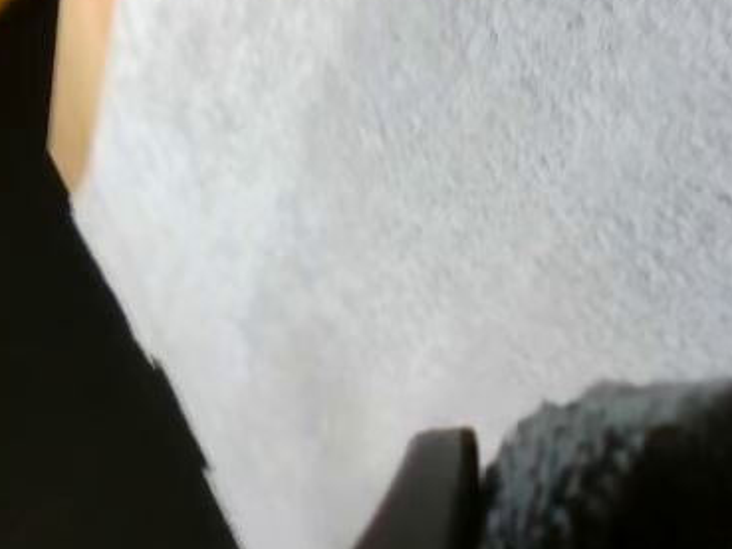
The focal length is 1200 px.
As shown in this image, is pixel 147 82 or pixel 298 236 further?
pixel 147 82

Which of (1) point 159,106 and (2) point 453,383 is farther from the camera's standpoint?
(1) point 159,106

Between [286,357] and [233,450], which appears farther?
[233,450]

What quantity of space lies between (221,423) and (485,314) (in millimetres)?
330

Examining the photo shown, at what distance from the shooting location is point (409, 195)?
0.39 m

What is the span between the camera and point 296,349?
530 mm

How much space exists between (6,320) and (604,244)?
3.401 feet

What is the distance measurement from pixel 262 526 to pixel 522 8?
1.412 feet

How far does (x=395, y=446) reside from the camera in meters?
0.47

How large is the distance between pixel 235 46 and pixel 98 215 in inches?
12.26

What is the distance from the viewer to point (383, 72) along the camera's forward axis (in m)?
0.37

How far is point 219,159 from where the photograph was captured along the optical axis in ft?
1.74

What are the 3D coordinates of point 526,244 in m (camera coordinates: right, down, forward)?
(0.045, -0.008, 0.335)

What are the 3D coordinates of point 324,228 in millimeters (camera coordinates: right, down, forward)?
(-16, -17, 456)

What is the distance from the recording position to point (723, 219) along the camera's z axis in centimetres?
26.1

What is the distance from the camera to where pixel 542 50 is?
29.7cm

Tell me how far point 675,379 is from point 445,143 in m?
0.10

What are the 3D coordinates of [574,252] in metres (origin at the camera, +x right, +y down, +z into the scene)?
(0.055, -0.006, 0.315)

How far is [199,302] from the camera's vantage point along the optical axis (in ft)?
2.08

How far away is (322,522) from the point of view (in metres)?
0.58

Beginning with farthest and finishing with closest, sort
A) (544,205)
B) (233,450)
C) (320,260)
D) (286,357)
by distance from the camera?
1. (233,450)
2. (286,357)
3. (320,260)
4. (544,205)

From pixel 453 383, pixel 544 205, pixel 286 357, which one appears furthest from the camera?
pixel 286 357

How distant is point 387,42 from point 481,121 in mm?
48
